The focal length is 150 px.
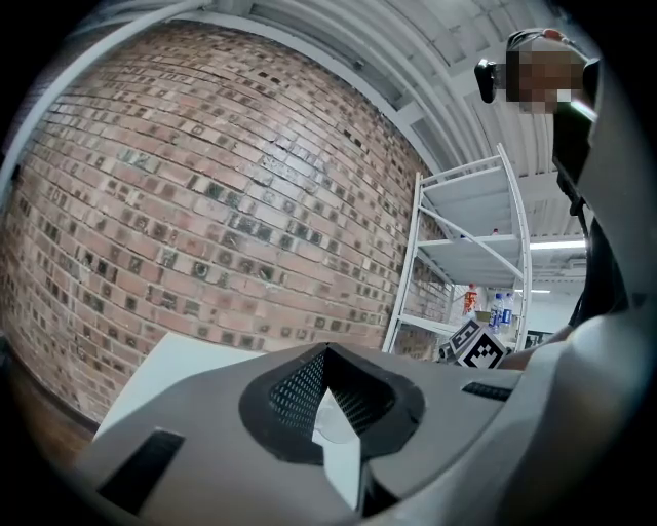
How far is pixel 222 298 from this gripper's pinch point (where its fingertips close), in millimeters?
461

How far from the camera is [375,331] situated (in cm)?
75.9

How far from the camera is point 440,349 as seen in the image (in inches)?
8.67

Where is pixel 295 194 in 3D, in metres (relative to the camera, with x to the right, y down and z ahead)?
(-0.124, -0.249, 0.547)

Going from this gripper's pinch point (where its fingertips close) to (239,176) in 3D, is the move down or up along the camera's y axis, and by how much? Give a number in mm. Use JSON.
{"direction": "up", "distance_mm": 341}

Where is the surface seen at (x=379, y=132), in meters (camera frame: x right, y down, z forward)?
(0.340, -0.863, 0.830)

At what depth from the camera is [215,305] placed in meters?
0.406

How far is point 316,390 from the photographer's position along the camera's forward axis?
83 mm

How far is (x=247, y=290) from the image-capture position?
46.1 centimetres

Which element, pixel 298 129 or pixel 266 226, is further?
pixel 298 129

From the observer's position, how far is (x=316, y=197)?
23.36 inches

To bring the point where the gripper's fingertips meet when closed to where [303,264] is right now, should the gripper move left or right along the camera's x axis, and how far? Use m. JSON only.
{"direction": "left", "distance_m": 0.100}

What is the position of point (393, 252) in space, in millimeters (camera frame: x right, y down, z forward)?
(369, -51, 835)

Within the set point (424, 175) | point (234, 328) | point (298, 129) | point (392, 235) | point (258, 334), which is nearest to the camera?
point (234, 328)

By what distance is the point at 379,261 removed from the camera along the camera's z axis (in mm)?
771

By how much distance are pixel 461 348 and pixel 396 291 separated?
71.1 centimetres

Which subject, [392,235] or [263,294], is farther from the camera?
[392,235]

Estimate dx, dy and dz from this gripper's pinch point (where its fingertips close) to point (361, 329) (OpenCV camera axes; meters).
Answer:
(0.155, 0.279, 0.600)

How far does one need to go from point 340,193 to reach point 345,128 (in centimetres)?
41.4

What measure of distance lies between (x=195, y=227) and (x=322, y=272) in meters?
0.465

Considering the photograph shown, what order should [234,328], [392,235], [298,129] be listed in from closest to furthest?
[234,328], [298,129], [392,235]

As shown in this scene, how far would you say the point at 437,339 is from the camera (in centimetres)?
128.3

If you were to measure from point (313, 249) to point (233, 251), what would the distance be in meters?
0.280

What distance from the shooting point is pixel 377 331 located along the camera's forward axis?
0.768 m

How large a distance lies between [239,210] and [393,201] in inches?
31.93

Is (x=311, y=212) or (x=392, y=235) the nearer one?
(x=311, y=212)

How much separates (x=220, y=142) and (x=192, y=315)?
0.587 m
